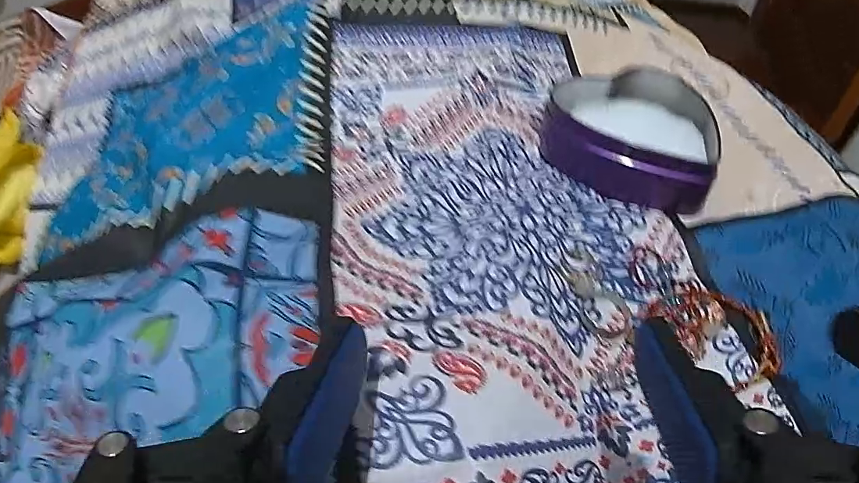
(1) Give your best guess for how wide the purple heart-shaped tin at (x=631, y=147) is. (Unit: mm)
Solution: 94 millimeters
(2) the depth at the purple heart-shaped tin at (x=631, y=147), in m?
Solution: 0.223 meters
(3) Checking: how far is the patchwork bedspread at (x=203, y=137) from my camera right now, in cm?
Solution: 21.0 centimeters
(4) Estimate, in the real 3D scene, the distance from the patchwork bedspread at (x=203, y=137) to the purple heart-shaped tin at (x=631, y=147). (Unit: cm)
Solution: 21.4 centimeters
